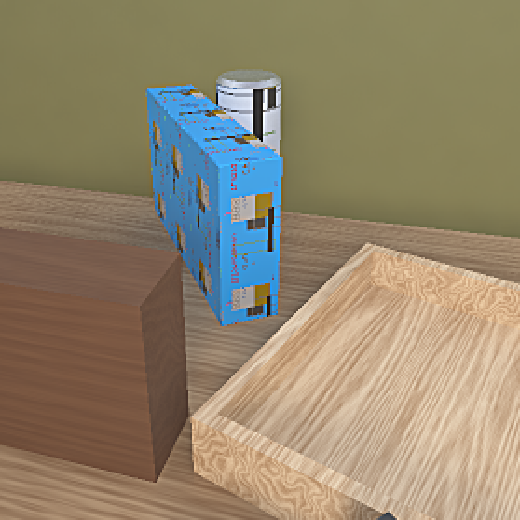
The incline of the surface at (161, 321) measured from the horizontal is 90 degrees.
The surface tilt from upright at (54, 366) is 0 degrees.
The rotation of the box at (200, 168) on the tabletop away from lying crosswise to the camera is 68 degrees.
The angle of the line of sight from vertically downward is 60 degrees.
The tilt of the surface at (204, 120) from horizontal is 0 degrees.
